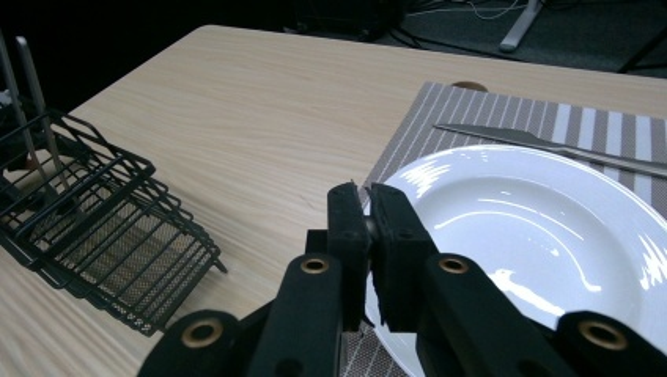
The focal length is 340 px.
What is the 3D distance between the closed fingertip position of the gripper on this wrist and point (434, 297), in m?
0.050

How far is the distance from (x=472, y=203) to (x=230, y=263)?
0.218 meters

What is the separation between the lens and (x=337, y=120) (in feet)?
1.358

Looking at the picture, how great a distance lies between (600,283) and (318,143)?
281 mm

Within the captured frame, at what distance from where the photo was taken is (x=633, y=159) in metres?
0.299

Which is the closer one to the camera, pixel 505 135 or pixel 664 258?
pixel 664 258

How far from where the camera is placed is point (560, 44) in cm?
150.5

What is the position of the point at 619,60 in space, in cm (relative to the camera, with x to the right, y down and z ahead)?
(115.4, -51.6, 137.0)

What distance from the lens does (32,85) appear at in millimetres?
224

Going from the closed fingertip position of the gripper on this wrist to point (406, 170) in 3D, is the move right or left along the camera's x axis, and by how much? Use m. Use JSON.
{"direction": "right", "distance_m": 0.055}

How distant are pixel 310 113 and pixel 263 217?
162mm

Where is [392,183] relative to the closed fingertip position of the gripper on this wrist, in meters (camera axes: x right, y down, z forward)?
(0.041, -0.011, 0.177)

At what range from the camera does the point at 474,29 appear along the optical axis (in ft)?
5.578

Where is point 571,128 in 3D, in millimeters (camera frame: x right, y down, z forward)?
(242, -61, 344)

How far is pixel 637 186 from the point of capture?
0.289m

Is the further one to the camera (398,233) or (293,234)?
(293,234)

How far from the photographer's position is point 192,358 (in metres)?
0.051

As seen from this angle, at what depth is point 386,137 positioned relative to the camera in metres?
0.380

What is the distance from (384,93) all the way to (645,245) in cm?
29.9

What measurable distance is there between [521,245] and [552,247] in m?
0.022

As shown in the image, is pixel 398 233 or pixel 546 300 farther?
pixel 546 300

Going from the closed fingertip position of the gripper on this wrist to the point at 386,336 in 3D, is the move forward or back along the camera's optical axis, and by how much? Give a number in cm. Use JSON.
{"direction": "forward", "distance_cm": 9.8}

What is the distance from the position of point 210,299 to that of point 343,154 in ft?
0.635

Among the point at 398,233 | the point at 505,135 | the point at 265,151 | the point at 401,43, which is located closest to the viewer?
the point at 398,233

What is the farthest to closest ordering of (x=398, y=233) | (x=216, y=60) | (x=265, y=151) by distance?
1. (x=216, y=60)
2. (x=265, y=151)
3. (x=398, y=233)

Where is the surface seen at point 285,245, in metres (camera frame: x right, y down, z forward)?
(-0.043, 0.052, 0.308)

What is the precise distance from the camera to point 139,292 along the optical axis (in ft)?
0.973
